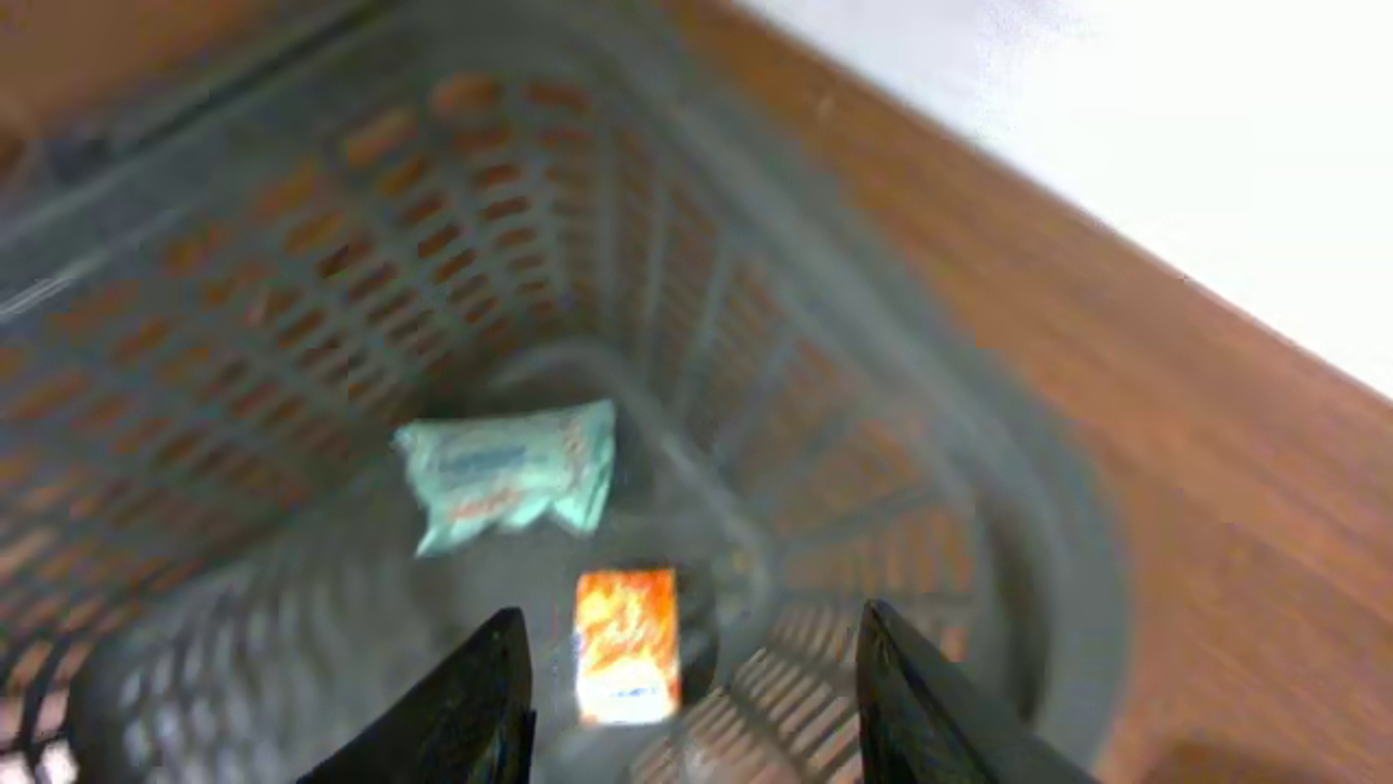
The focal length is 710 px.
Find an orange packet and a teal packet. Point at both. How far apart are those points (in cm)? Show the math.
Orange packet: pixel (627, 641), depth ≈ 37.8 cm
Teal packet: pixel (512, 473), depth ≈ 39.5 cm
Gap in the image plane ≈ 11.0 cm
Depth gap = 39.5 - 37.8 = 1.7 cm
Distance = √(gap in the image plane² + depth gap²) = √(11.0² + 1.7²) = 11.1 cm
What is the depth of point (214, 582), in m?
0.398
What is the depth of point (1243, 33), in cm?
37.5
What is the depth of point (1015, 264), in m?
0.517
